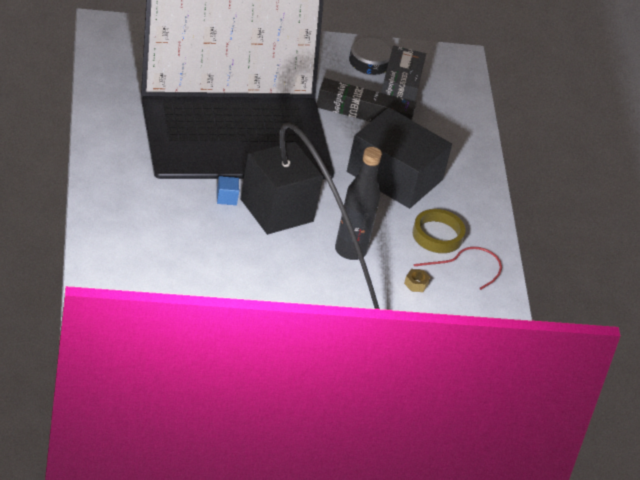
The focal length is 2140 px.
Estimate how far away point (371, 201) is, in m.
3.773
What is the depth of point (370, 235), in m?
3.844
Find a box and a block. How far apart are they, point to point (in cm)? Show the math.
Box: pixel (402, 156), depth: about 395.3 cm
Block: pixel (227, 190), depth: about 389.4 cm
Gap across the image: about 32.6 cm
Depth gap = 395.3 - 389.4 = 5.9 cm
Distance = sqrt(gap across the image^2 + depth gap^2) = sqrt(32.6^2 + 5.9^2) = 33.1 cm
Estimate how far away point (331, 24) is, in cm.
551.7
